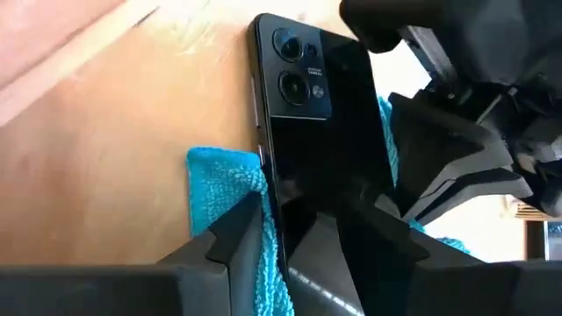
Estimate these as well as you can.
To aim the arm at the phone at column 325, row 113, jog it 0.4 inches right and 1.1 inches up.
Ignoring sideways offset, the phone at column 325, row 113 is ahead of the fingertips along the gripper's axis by 1.2 inches.
